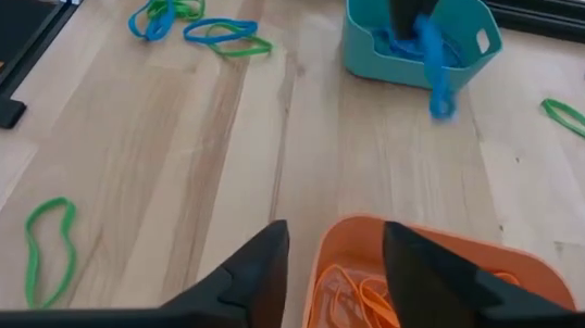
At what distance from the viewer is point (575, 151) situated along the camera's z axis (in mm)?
348

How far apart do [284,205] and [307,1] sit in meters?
0.284

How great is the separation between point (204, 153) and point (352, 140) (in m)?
0.130

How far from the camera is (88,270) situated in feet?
0.745

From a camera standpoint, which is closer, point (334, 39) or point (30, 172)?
point (30, 172)

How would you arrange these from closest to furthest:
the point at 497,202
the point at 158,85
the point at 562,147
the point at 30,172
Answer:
the point at 30,172 < the point at 497,202 < the point at 158,85 < the point at 562,147

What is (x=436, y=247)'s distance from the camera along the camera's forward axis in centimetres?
8.5

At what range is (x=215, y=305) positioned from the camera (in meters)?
0.058

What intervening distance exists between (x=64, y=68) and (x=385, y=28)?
0.329 metres

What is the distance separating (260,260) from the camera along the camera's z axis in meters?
0.076

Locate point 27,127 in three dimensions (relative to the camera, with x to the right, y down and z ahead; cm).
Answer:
(-20.8, -2.8, 28.3)

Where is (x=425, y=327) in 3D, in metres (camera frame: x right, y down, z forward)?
(0.030, 0.036, 0.076)

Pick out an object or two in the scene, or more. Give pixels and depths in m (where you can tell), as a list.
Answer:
- orange basket (456,243)
- turquoise basket (465,28): 0.385 m

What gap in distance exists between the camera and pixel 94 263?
0.230 meters

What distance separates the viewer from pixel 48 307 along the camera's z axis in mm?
212

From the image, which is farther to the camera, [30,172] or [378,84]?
[378,84]

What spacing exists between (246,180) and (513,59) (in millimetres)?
372

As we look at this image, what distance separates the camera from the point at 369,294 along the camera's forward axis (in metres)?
0.220
